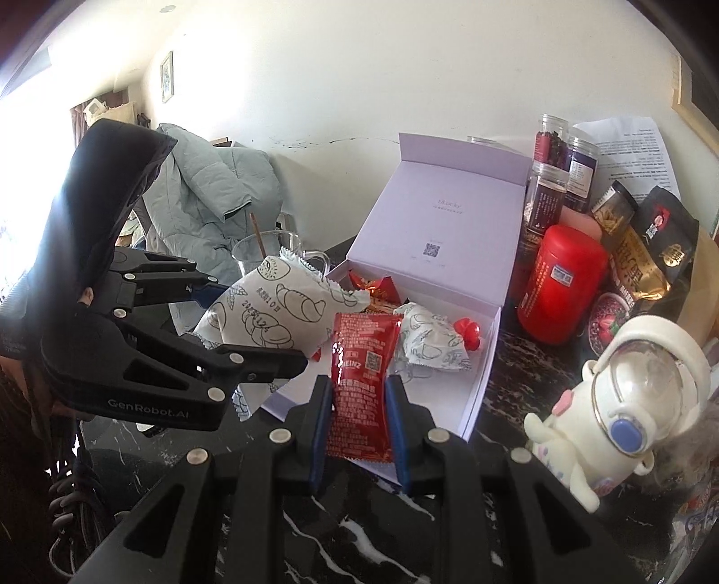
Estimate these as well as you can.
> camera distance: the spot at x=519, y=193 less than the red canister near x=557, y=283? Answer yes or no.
No
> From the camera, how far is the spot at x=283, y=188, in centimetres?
Around 90.1 centimetres
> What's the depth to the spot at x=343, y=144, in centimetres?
Around 65.2 centimetres
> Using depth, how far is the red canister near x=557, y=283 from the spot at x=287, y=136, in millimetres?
Around 864 millimetres
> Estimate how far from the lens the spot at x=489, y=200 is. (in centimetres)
Around 36.3 centimetres
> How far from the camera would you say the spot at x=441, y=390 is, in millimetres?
Around 282 millimetres
